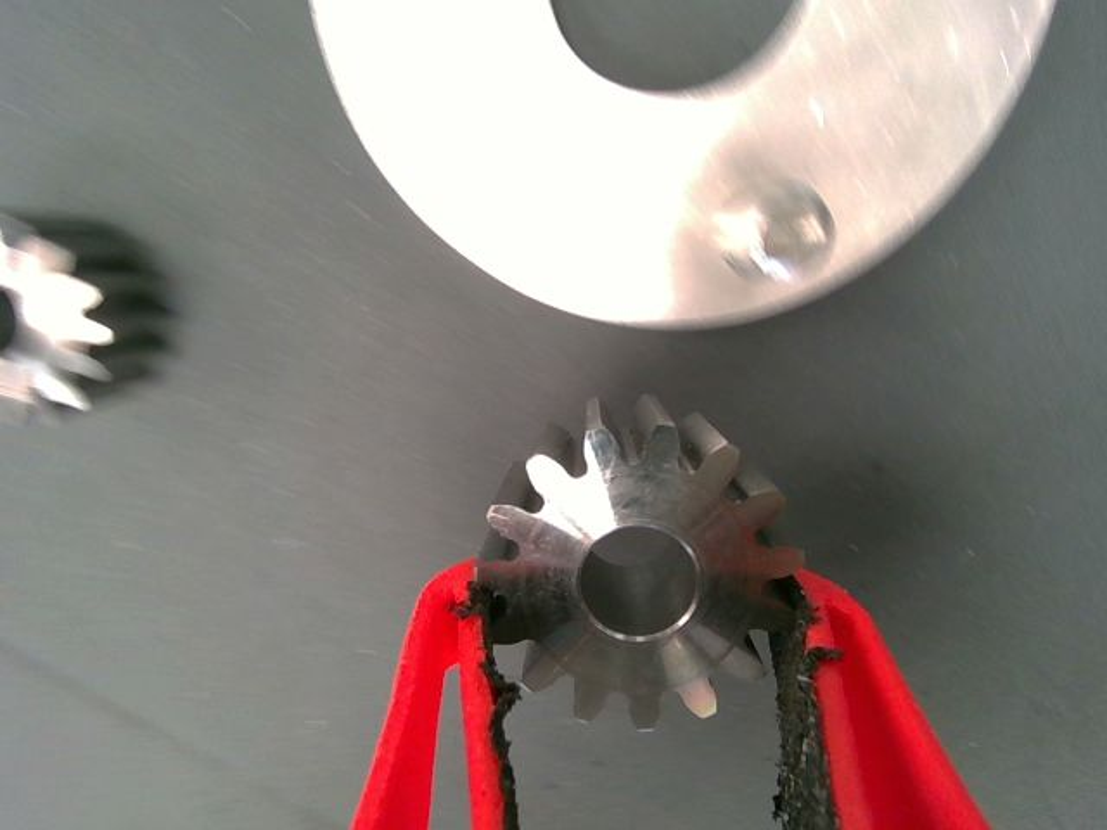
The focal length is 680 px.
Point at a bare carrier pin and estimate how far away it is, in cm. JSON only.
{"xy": [774, 232], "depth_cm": 13.5}
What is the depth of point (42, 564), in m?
0.17
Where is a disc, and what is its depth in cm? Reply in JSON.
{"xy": [519, 191], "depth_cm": 13.5}
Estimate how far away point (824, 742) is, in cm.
7.0
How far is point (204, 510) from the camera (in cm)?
16.2
